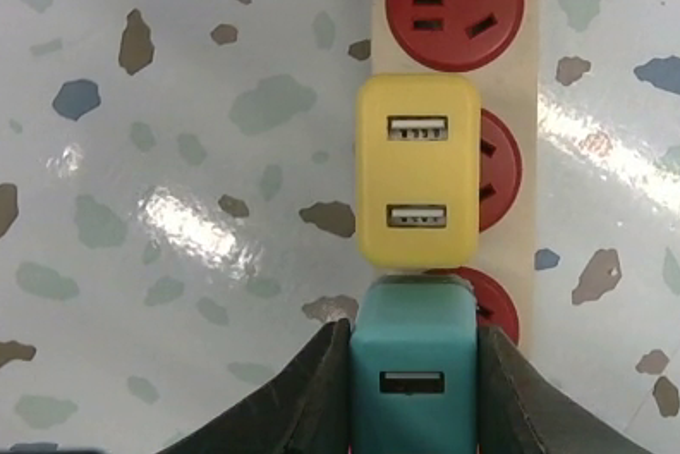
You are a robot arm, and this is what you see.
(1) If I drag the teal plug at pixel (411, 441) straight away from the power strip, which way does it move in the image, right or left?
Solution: left
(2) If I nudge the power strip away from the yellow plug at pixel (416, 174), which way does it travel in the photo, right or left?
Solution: right
